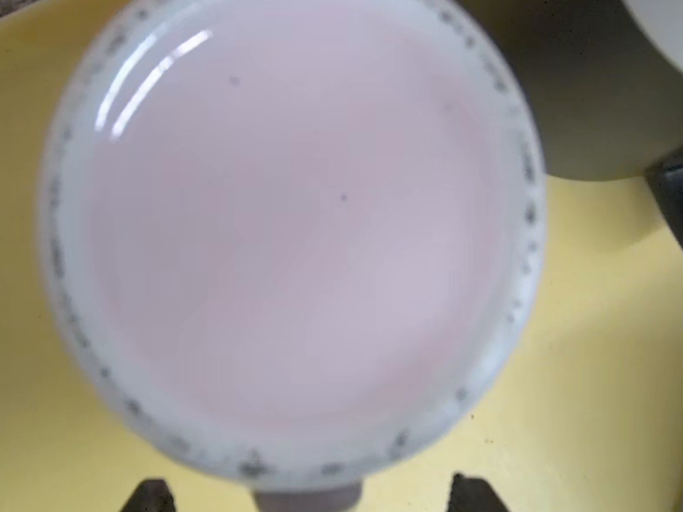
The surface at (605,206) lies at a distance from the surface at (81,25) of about 0.15 m.
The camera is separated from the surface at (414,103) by 0.06 m.
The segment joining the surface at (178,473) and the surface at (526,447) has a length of 0.10 m.
